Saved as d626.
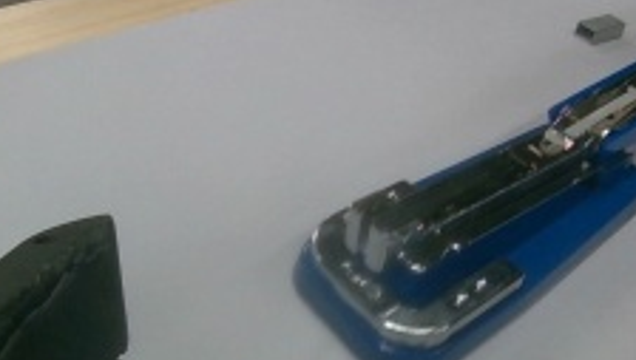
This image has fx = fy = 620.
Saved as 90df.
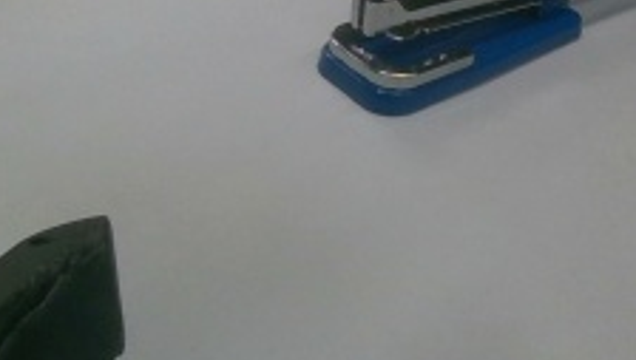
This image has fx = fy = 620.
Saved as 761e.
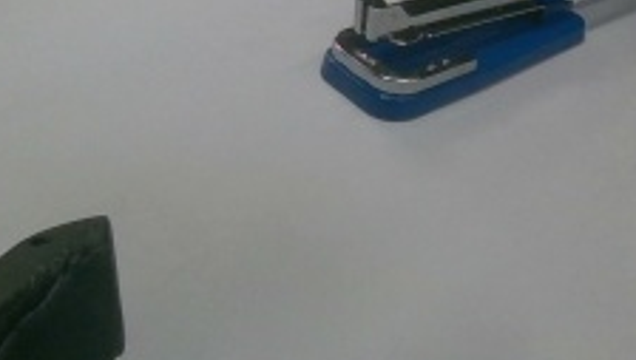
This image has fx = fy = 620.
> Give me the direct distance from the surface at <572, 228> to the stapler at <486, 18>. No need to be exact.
113mm.
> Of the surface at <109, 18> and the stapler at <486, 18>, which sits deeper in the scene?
The surface at <109, 18>.
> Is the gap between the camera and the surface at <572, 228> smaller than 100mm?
No.
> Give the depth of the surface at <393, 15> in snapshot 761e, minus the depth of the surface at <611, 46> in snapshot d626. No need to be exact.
-68mm.
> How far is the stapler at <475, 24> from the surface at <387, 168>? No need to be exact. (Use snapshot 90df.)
96mm.
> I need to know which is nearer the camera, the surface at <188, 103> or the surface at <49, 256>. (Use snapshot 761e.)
The surface at <49, 256>.
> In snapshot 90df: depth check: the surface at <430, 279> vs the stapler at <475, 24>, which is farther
The stapler at <475, 24>.
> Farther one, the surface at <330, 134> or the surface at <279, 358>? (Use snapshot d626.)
The surface at <330, 134>.
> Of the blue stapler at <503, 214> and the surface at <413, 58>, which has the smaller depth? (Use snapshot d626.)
The blue stapler at <503, 214>.
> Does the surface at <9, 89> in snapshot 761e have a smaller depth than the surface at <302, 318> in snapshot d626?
No.
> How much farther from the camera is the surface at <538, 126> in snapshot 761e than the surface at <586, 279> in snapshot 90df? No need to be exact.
63mm.
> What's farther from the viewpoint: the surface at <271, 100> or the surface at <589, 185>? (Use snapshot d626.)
The surface at <271, 100>.
